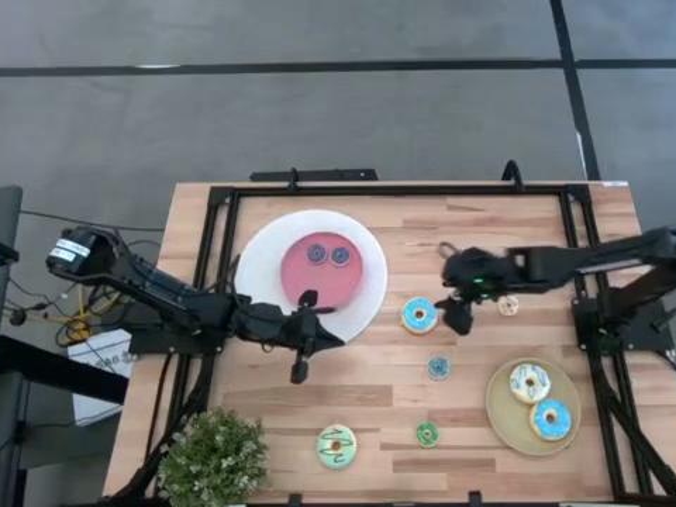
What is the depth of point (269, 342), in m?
0.863
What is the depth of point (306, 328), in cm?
82.6
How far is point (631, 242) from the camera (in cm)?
69.4
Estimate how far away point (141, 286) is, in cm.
72.1
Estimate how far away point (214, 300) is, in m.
0.814
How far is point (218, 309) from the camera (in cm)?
81.8
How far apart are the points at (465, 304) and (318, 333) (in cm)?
29.9
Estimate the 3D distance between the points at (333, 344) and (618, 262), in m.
0.548
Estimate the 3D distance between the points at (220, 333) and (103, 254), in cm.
22.9
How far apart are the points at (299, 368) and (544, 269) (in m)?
0.478
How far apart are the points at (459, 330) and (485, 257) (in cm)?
17.7
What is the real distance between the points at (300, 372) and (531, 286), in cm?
44.6
